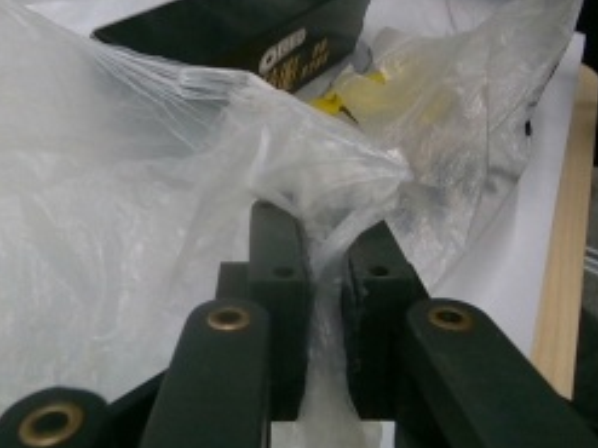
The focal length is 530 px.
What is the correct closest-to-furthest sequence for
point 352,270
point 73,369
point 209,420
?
point 209,420
point 352,270
point 73,369

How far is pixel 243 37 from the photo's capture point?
232mm

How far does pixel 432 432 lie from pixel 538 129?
311mm

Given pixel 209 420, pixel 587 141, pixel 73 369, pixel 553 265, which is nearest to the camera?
pixel 209 420

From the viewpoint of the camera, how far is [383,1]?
1.424 feet

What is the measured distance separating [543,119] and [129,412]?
347mm

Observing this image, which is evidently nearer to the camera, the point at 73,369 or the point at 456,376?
the point at 456,376

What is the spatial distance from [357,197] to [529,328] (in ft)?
0.509

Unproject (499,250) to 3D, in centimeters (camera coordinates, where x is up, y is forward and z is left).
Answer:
(-1.2, 25.3, -9.3)

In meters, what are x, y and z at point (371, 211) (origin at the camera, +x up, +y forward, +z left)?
(0.002, 0.099, -0.013)

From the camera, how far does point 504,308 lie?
22.9 centimetres

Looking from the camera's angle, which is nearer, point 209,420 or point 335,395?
point 209,420

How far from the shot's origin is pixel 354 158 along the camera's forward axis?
0.358 ft

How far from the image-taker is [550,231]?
27.1 centimetres

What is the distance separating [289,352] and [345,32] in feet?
0.915

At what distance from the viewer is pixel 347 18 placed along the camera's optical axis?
1.016 feet

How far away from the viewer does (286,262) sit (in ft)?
0.269

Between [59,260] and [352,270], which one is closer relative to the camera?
[352,270]

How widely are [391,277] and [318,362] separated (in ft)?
0.059

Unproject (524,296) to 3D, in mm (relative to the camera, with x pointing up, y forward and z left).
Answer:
(-31, 237, -97)

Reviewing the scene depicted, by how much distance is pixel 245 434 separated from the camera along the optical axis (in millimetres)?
53

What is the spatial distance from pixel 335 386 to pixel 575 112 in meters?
0.347

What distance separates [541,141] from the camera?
32.7cm
